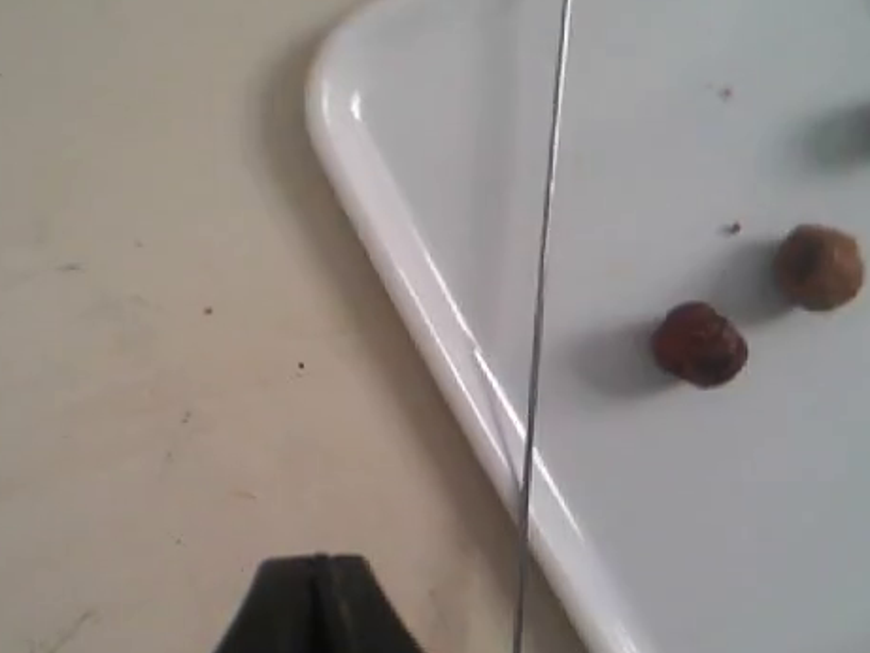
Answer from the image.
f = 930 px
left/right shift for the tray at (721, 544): right 13.1 cm
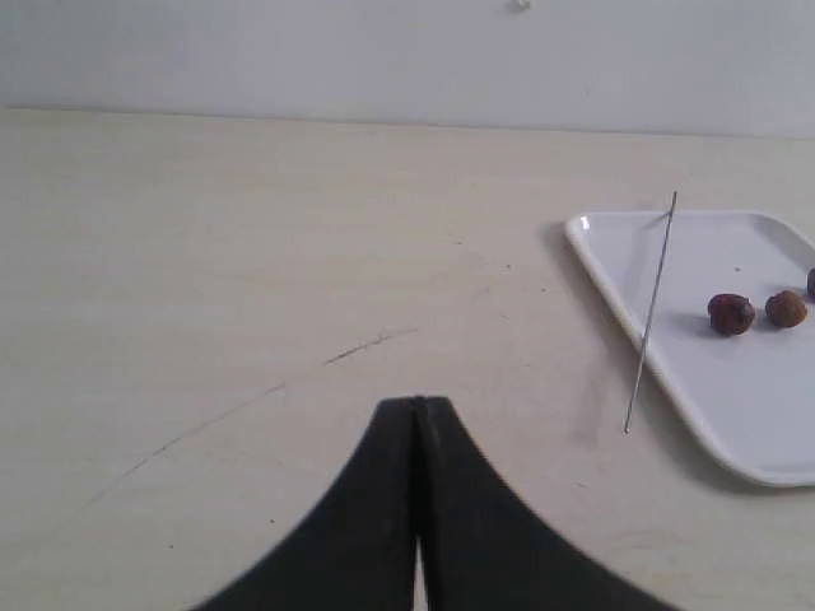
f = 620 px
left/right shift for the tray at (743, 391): right 19.8 cm
